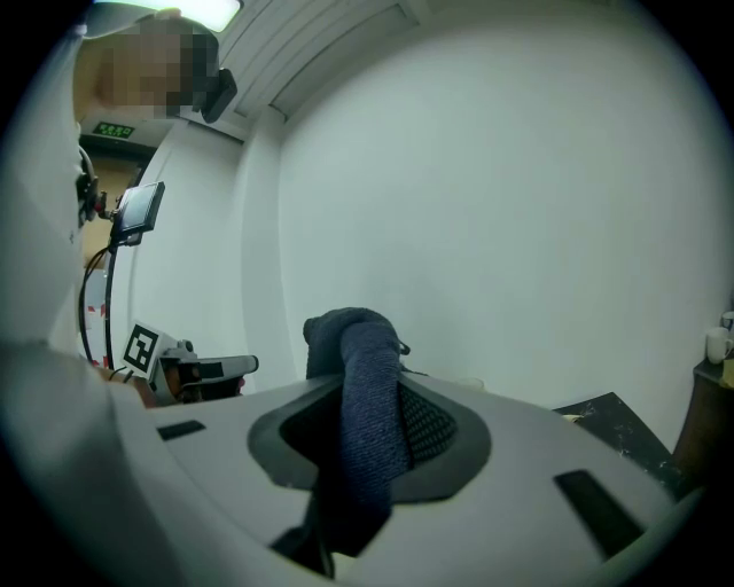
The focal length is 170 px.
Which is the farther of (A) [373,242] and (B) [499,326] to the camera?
(A) [373,242]

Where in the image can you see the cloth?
(366,419)

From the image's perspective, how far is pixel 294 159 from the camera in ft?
2.27

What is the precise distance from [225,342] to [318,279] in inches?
25.70

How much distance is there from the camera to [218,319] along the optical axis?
29.24 inches

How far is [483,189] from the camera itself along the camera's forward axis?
30.9 centimetres

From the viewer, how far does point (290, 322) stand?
2.405 ft

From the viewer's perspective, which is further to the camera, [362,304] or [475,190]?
[362,304]

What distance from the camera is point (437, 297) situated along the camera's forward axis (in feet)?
1.27

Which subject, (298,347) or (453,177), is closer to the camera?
(453,177)

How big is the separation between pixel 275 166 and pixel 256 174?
17.8cm

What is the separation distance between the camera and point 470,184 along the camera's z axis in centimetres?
32.2

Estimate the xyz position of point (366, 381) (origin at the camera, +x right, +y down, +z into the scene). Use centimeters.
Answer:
(-0.1, 4.6, 8.1)

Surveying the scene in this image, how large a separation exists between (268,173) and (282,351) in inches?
39.81

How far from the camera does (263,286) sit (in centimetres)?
71.2

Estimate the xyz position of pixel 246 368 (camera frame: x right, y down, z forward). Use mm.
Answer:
(-180, 116, 210)

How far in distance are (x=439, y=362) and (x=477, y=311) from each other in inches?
6.13

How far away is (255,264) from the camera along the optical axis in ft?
2.30
